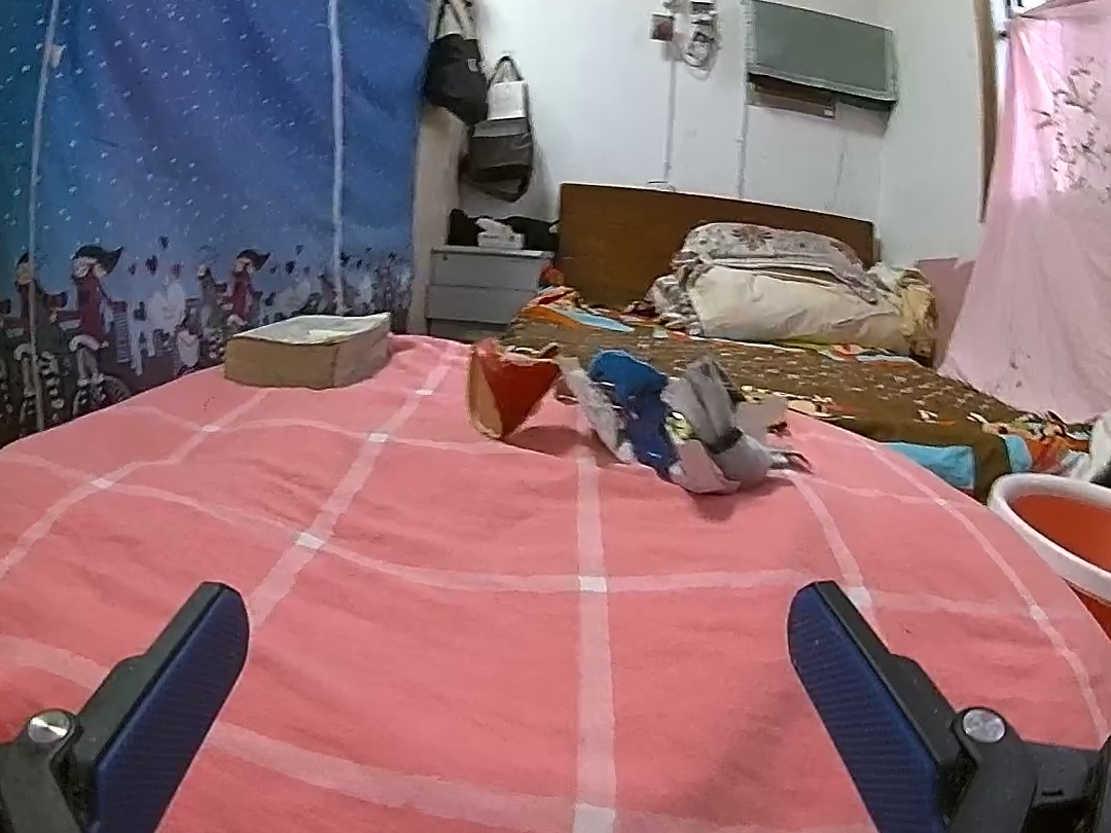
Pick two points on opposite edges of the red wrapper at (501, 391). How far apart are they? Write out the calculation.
Actual size ≈ 4.2 cm
Opposite edges: (467, 380), (540, 405)
Apparent size = √((540 − 467)² + (405 − 380)²) = 77 px
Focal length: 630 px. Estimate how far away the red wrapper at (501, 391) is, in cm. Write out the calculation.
Distance = focal length × actual size ÷ apparent size = 630 × 4.2 ÷ 77 = 34.4 cm
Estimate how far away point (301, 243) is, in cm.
117.8
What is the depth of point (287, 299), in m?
1.16
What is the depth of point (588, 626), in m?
0.19
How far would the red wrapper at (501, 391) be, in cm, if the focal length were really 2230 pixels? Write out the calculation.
Distance = focal length × actual size ÷ apparent size = 2230 × 4.2 ÷ 77 = 121.6 cm
